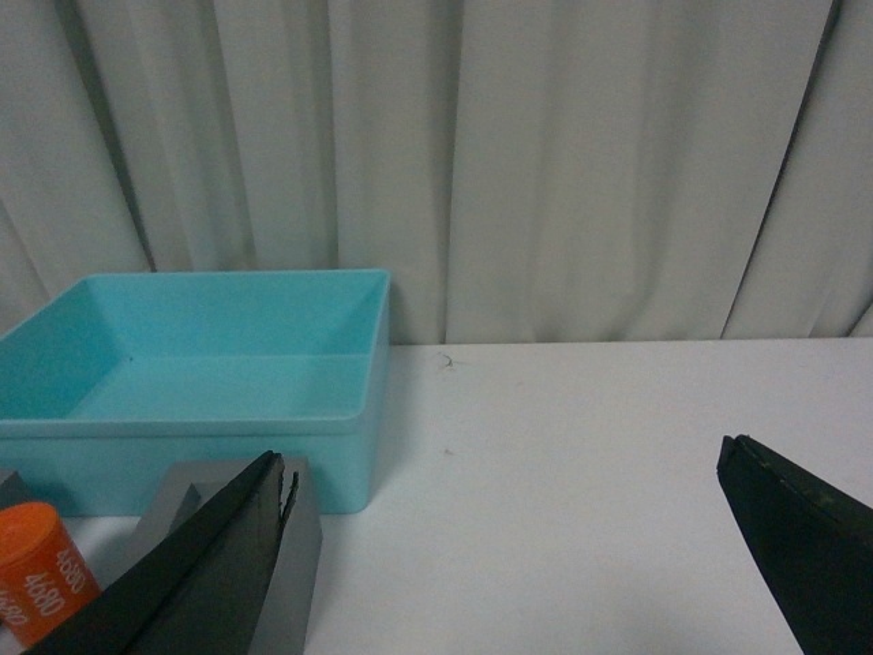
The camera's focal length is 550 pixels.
Q1. If the cylinder at [34, 565]'s image x-coordinate (increasing rightward) were mistakenly reported using the square-recess cube at [303, 560]'s, would the value be too large or too small?
1. too small 2. too large
A1. 2

Q2. To get farther from the cylinder at [34, 565], which way should the gripper slide sideways in the camera's view, left or right?
1. right 2. left
A2. 1

Q3. Should an alarm that triggers when the square-recess cube at [303, 560] is left of the gripper in the camera view stay silent?
1. yes 2. no
A3. 2

